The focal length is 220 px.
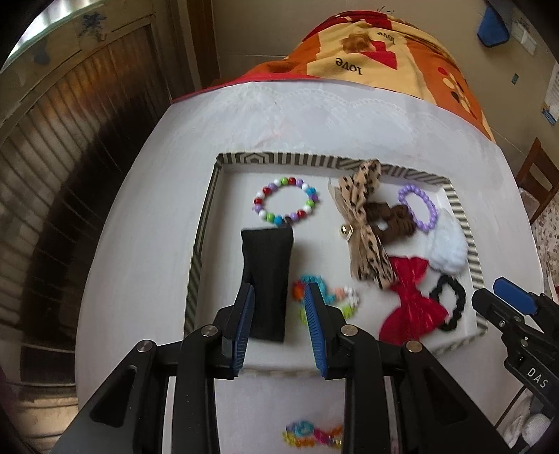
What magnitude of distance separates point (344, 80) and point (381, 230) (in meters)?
0.278

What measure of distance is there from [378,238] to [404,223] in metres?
0.051

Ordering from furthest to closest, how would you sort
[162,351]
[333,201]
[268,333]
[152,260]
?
[333,201], [152,260], [268,333], [162,351]

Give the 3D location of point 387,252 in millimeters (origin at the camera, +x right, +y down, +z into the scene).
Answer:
(124, 29, 228)

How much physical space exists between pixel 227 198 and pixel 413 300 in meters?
0.237

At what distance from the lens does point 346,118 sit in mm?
292

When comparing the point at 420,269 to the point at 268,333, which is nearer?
the point at 268,333

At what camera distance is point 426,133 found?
28.4 centimetres

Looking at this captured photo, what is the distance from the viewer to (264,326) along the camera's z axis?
16.3 centimetres

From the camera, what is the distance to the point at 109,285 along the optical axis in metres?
0.195

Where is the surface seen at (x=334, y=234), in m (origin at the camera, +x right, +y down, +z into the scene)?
(0.061, 0.008, 0.236)

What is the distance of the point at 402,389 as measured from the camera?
0.159 feet

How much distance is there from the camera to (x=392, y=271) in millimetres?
192

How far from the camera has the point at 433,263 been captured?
205 millimetres

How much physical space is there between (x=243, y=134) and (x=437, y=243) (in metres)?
0.296

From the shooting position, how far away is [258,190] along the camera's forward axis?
0.852 ft

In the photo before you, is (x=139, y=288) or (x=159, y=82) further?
(x=159, y=82)

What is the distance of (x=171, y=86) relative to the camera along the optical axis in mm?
438

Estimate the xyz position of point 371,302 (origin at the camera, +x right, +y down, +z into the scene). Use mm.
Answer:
(95, 77, 202)

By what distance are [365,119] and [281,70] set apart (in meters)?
0.171

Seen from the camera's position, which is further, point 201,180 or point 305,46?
point 305,46

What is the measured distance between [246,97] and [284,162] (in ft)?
0.483

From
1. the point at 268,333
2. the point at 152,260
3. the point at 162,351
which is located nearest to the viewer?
the point at 162,351
